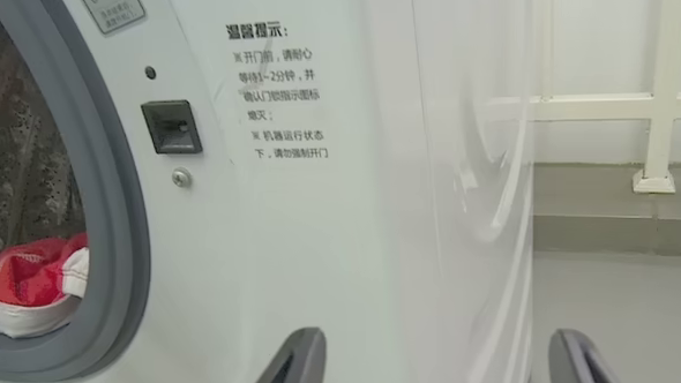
How much is the distance from the point at 655,268 to the point at 184,149, in cm? Leave out the unit.
84.0

How far does the point at 655,268 lie from the point of view of this shot, in cm? Leave out the unit.
84.7

Given the point at 200,317 and the point at 184,149, return the one closer to the camera.
point at 184,149

how far away is the point at 583,192 from the camera in this shot
[cm] Leave out the unit.
95.7

Please compute the straight-line distance between the point at 200,317 and the point at 271,286. [cm] Leave out the unit.
7.2

